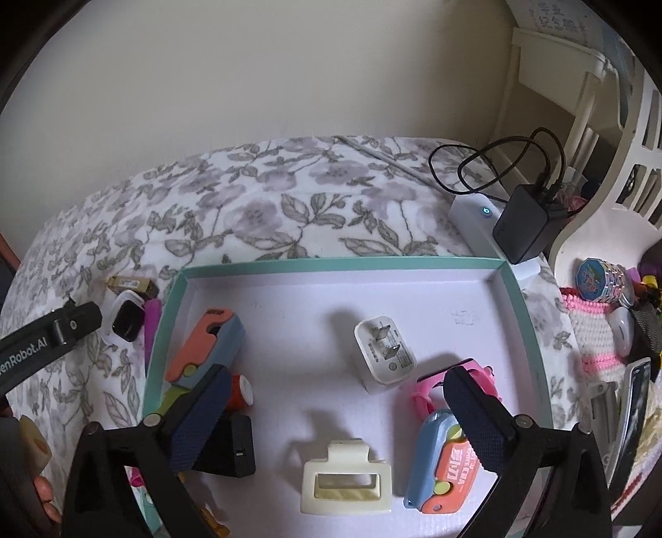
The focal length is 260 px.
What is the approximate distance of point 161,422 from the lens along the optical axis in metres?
0.060

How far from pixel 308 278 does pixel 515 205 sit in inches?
7.44

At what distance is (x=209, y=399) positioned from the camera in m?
0.083

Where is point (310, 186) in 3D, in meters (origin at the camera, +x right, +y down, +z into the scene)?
(-0.031, -0.130, 0.295)

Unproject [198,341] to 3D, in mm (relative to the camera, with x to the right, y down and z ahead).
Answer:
(-97, 35, 159)

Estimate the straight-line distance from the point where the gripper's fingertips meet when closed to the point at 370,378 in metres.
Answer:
0.042

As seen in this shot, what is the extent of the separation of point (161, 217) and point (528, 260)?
44.9 cm

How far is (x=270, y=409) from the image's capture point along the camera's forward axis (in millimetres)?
163

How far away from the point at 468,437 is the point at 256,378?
0.487 ft

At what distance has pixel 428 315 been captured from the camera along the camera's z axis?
198 mm

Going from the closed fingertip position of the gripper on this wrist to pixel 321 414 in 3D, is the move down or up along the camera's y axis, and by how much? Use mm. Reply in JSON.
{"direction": "down", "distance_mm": 48}

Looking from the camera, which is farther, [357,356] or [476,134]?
[476,134]

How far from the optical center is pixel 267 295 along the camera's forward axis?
8.34 inches

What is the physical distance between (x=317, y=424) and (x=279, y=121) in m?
0.458

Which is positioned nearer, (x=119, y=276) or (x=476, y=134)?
(x=119, y=276)

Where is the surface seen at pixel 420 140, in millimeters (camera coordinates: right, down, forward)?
(149, -266, 372)

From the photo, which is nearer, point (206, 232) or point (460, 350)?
point (460, 350)

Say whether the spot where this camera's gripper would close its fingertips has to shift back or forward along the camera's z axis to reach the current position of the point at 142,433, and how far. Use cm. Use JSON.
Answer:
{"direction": "back", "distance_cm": 7.7}

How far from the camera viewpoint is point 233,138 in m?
0.386

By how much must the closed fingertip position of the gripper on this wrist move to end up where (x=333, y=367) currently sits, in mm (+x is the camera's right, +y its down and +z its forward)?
(-3, 18, 50)

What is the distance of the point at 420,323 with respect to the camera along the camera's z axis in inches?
7.68

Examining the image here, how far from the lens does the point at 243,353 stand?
0.610ft

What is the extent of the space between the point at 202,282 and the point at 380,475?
0.682 feet

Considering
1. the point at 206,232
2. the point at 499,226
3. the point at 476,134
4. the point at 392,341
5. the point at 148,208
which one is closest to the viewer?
the point at 392,341

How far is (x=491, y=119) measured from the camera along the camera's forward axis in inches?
13.87

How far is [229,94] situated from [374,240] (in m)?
0.378

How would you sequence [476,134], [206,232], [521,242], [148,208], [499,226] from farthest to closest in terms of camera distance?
[476,134]
[148,208]
[206,232]
[499,226]
[521,242]
